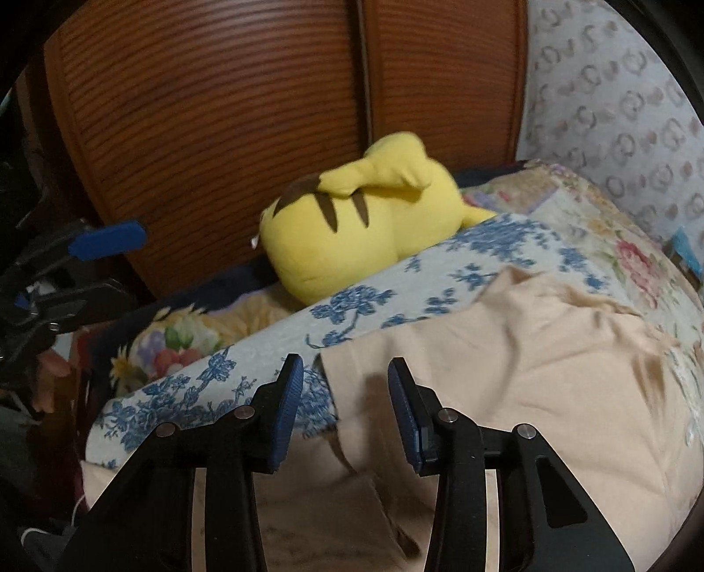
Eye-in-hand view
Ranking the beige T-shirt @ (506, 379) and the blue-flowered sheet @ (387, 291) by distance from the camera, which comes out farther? It would be the blue-flowered sheet.
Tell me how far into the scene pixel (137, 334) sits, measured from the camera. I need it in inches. Roughly 18.1 inches.
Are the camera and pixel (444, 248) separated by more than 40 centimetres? No
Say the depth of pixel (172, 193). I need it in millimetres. Around 470 millimetres.
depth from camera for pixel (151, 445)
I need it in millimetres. The camera is 54 millimetres from pixel (151, 445).
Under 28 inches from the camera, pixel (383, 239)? Yes
